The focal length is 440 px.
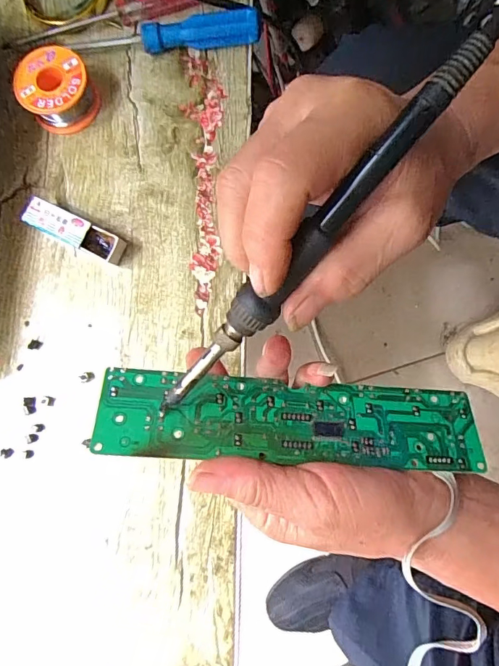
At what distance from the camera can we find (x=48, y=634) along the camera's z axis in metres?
0.300

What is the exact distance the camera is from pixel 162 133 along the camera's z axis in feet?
1.102

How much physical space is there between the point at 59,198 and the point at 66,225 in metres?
0.040

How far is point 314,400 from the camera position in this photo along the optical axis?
249 millimetres

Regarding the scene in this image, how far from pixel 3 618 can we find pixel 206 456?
204mm

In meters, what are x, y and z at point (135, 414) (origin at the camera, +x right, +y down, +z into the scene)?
(-0.059, 0.042, 0.230)

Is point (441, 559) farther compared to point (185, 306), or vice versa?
point (185, 306)

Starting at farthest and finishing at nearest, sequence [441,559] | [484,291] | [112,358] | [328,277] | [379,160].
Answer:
[484,291], [112,358], [441,559], [328,277], [379,160]

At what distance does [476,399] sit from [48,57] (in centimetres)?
76.3

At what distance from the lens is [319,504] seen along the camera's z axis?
212 mm

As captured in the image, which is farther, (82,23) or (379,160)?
(82,23)

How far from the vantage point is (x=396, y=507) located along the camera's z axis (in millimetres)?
222

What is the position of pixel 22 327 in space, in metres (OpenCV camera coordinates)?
(-0.168, -0.005, 0.325)

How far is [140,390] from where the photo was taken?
0.777ft

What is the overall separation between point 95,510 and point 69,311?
0.460 ft

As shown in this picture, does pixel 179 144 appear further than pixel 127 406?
Yes

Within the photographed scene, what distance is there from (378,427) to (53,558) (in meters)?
0.235

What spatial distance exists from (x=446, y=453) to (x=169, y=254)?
0.222 m

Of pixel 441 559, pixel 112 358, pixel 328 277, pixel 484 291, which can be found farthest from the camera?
pixel 484 291

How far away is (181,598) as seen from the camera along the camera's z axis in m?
0.298

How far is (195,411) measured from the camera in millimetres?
236

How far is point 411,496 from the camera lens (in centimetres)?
22.6

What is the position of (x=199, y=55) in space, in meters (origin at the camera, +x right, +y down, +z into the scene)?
(-0.040, -0.220, 0.340)
